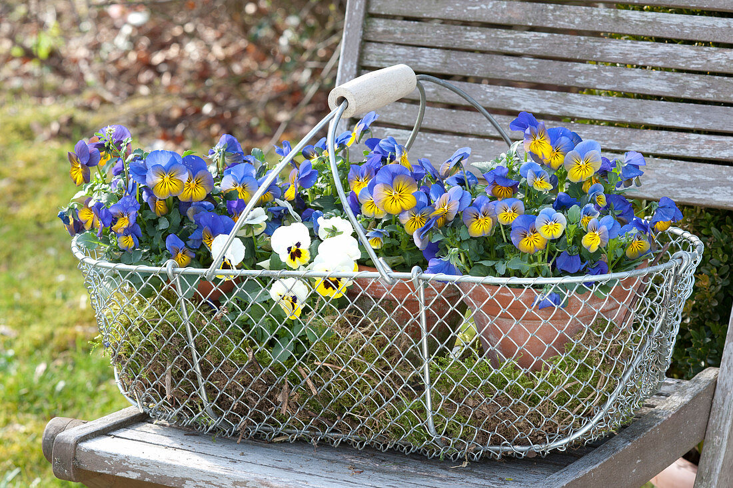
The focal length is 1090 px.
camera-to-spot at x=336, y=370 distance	81.2 cm
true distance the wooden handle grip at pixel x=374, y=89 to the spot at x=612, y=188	19.7 cm
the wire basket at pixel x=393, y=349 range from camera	80.5 cm
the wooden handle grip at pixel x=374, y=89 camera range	80.7 cm
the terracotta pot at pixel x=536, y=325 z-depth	78.7 cm
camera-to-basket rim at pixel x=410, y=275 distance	74.9 cm
